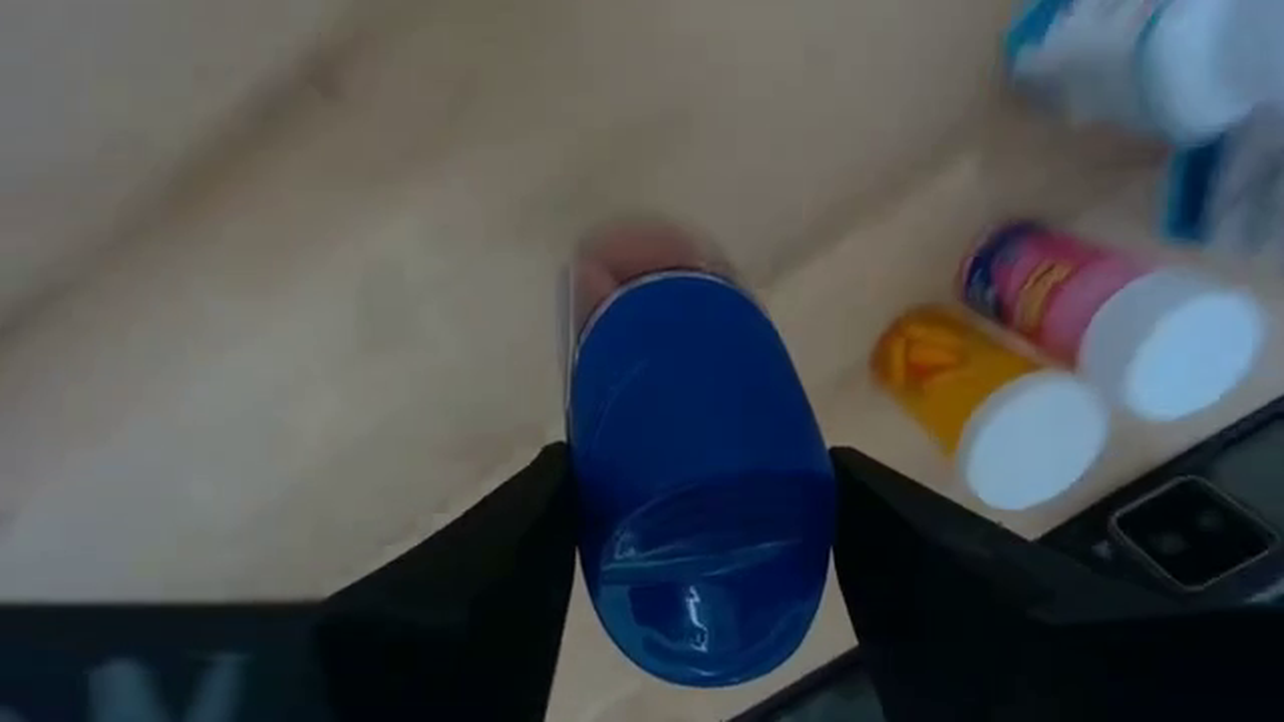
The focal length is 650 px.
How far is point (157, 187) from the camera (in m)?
0.179
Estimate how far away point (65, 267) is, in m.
0.184
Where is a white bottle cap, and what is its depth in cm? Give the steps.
Pixel: (1032, 444)
Opposite edges: (971, 486), (1095, 393)
Apparent size = √((1095 − 971)² + (486 − 393)²) = 155 px
Physical size ≈ 4.3 cm
Distance from the camera = focal length × physical size / apparent size = 650 × 4.3 / 155 = 18.0 cm
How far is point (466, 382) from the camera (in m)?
0.223
